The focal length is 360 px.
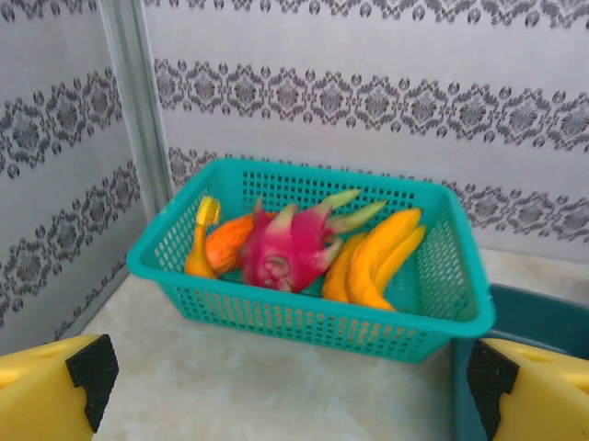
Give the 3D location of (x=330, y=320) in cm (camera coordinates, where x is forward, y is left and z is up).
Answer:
(34.9, -4.1, -9.3)

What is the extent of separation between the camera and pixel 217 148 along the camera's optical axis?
559 millimetres

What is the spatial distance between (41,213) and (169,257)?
0.493ft

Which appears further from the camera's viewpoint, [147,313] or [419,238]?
[419,238]

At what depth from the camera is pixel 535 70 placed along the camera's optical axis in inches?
16.33

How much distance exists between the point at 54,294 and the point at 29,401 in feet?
1.46

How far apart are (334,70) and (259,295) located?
0.31 m

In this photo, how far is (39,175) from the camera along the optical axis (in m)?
0.39

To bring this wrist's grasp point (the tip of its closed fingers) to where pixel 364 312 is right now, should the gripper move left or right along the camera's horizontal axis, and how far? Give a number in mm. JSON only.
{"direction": "right", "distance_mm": 65}

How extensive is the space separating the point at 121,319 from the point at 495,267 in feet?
1.68

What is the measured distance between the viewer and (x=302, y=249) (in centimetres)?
41.0

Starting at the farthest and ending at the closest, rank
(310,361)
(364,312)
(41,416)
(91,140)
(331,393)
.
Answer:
(91,140) → (310,361) → (331,393) → (364,312) → (41,416)

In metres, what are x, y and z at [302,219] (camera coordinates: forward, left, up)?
(0.439, -0.017, 0.005)

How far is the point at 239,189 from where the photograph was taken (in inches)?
21.93

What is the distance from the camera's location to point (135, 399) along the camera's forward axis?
351 millimetres

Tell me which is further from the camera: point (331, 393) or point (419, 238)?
point (419, 238)

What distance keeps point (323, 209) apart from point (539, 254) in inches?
13.85

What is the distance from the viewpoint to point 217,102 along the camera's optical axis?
517mm

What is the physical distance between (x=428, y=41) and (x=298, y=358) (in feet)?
1.29

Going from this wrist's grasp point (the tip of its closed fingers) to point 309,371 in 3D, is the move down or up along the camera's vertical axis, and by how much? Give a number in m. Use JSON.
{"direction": "down", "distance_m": 0.122}

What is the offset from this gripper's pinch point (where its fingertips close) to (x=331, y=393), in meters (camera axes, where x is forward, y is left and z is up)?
(0.268, -0.043, -0.137)

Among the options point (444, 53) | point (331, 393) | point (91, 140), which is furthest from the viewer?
point (91, 140)

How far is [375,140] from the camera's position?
50.2cm

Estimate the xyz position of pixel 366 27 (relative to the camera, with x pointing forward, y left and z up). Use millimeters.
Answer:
(426, -93, 234)

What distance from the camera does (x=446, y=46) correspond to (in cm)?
42.0

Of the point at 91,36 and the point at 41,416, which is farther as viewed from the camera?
the point at 91,36

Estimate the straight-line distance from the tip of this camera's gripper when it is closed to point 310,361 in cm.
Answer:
32.0
